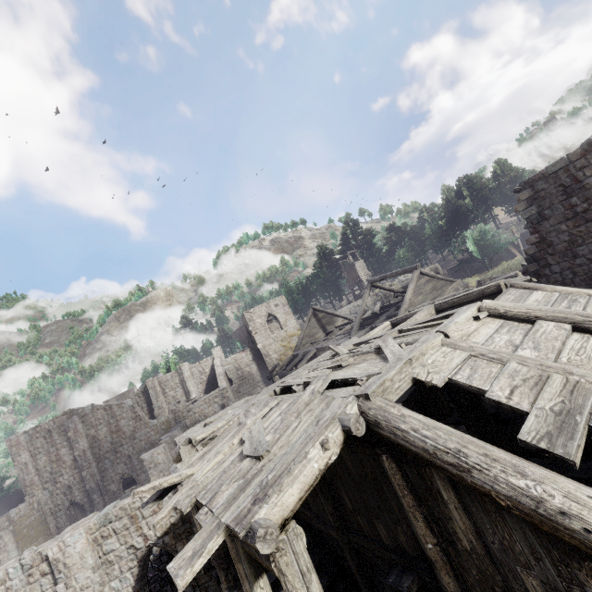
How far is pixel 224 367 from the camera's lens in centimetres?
3741

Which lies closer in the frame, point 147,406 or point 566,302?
point 566,302

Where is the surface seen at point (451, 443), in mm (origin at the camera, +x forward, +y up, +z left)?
(3842, -1915, -2023)

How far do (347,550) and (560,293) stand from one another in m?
8.35

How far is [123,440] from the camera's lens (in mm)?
29906

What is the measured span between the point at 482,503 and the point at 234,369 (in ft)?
118

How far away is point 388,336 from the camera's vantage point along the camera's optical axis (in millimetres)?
9047

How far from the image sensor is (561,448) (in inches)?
144

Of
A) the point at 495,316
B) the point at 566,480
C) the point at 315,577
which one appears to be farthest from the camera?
the point at 495,316

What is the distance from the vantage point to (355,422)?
176 inches

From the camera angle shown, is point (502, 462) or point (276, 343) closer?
point (502, 462)

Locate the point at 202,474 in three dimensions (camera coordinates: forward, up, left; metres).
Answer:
(5.68, -3.42, 1.80)

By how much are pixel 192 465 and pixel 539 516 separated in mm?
6091

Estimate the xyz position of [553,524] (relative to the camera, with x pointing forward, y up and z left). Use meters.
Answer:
(3.02, -2.34, -2.63)

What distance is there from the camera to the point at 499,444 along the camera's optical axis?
233 inches

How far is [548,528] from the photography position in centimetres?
310

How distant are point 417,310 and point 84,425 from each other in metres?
34.0

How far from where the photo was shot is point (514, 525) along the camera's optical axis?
139 inches

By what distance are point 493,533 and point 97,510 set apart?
118 feet

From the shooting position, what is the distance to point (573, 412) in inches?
162

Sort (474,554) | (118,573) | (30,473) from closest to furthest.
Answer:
(474,554) < (118,573) < (30,473)

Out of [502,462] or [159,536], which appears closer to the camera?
[502,462]

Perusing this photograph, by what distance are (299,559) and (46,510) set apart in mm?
37538
